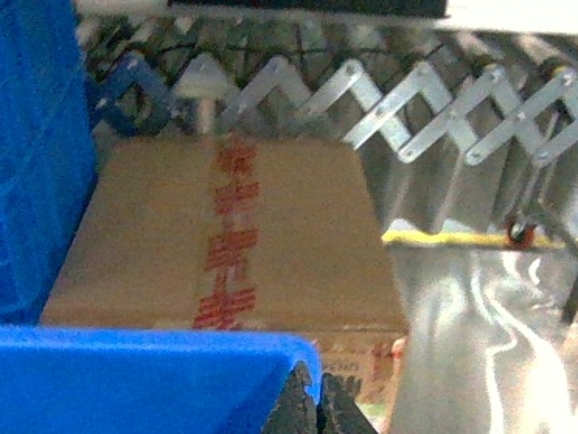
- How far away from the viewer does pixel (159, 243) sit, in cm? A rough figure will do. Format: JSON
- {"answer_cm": 73}
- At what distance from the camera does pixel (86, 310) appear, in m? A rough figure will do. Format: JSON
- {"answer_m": 0.62}
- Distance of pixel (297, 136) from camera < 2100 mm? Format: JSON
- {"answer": true}
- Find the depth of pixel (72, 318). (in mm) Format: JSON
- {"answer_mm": 608}
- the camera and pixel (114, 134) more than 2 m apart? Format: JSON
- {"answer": false}
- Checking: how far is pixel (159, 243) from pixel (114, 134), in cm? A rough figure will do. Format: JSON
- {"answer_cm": 34}
